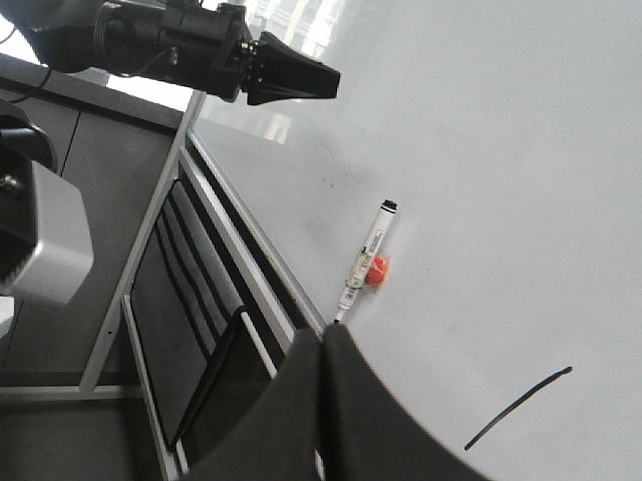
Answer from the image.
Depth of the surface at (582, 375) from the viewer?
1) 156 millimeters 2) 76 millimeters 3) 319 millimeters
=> 3
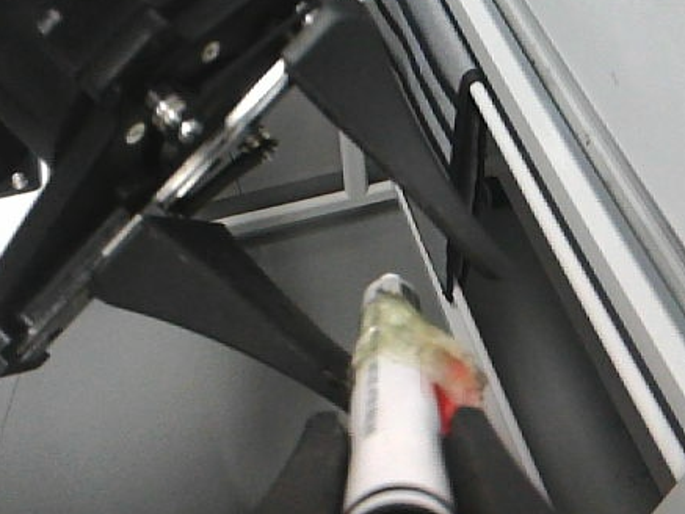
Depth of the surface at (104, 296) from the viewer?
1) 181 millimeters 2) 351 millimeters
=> 1
